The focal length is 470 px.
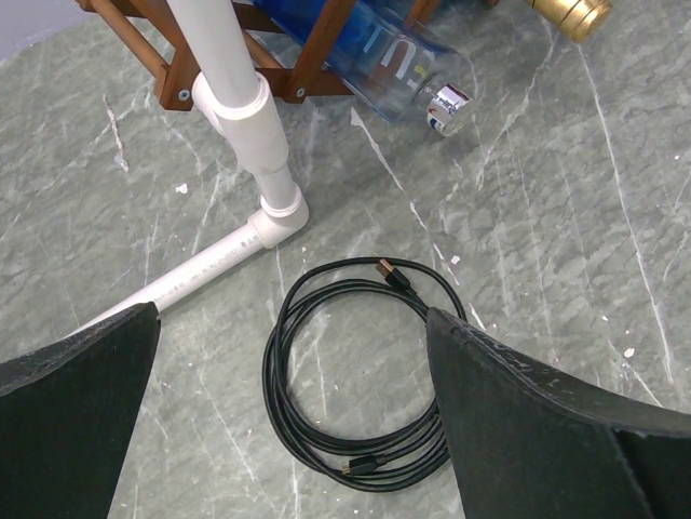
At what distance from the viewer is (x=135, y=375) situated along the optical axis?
126 mm

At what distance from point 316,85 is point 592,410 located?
13.99 inches

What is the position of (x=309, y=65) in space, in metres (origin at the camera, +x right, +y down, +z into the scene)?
(-0.027, -0.143, 0.344)

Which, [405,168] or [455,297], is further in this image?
[405,168]

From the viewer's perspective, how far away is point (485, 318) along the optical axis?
377mm

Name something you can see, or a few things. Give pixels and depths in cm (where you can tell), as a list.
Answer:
- blue bottle [382, 54]: 34.7 cm
- coiled black cable [350, 368]

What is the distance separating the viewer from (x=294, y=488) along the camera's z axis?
1.144 feet

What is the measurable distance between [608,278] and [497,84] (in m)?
0.198

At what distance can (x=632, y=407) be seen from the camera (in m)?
0.078

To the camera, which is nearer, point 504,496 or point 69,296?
point 504,496

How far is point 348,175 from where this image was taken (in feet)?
1.398

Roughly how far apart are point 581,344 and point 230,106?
0.305 m

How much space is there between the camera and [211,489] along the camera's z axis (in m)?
0.352

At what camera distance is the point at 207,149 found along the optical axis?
44.8 centimetres

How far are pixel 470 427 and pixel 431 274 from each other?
0.926ft

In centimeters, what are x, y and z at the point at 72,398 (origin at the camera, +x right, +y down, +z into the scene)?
(-5.6, 2.9, 9.2)

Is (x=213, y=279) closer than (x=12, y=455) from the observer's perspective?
No

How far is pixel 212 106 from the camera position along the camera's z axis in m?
0.262
